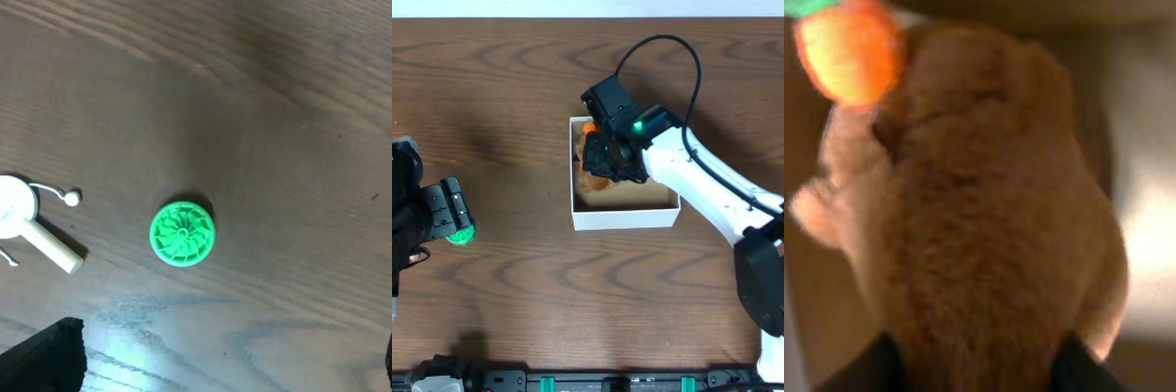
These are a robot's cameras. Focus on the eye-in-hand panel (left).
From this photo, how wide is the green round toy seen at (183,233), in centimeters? 5.3 centimeters
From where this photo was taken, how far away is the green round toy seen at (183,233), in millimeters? 297 millimeters
